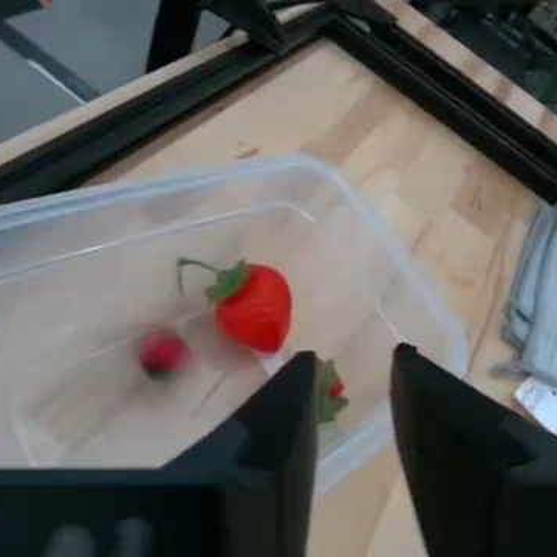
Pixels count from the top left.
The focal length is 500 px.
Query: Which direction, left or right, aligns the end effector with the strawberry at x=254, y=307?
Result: left
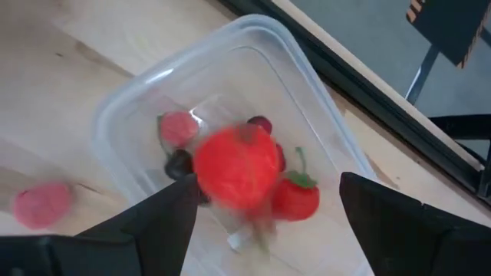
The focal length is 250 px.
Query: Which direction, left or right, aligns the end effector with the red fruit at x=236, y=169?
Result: left
